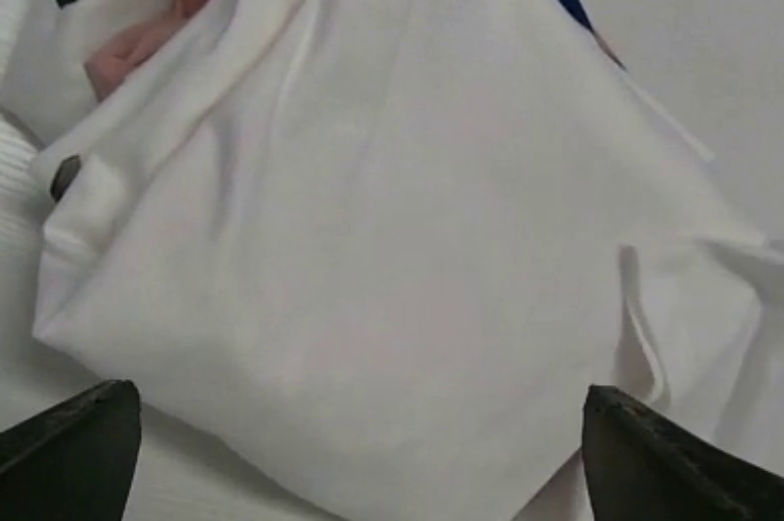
**Question:** In which direction and by how much should the end effector translate sideways to align with the cloth at (380, 289) (cm)?
**Answer:** I'd say 0.3 cm to the right.

**Question:** At what distance from the camera does the cloth at (380, 289) appear (cm)?
**Answer:** 28.6 cm.

